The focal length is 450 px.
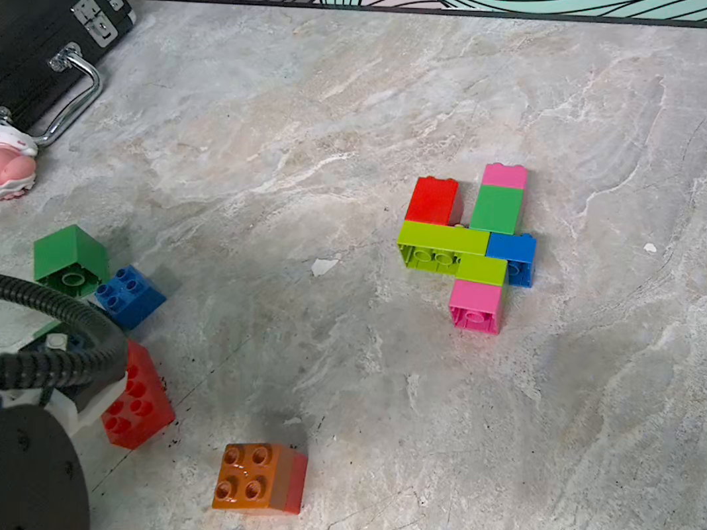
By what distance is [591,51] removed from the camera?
0.42 meters

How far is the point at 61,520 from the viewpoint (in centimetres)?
15.9

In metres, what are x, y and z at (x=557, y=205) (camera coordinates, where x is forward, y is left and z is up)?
(0.336, -0.164, 0.045)

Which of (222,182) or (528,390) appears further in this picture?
(222,182)

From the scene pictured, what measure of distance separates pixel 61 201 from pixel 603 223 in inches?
18.84

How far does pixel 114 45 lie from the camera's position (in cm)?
62.0

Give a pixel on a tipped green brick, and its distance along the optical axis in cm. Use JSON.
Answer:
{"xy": [71, 259], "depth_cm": 40.3}

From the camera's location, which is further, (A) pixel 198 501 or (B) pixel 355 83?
(B) pixel 355 83

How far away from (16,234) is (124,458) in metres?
0.25

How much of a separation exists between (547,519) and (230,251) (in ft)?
0.99

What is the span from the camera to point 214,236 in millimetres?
412

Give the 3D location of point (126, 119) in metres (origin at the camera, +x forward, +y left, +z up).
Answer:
(0.533, 0.218, 0.134)

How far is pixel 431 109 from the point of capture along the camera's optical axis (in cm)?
43.2

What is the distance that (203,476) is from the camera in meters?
0.30

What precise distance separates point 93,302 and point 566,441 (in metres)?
0.37

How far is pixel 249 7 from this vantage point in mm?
603

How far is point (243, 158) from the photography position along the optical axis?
45.7 cm

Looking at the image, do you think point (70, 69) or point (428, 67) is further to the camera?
point (70, 69)

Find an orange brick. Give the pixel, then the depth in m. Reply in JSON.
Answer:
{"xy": [255, 478], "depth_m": 0.251}
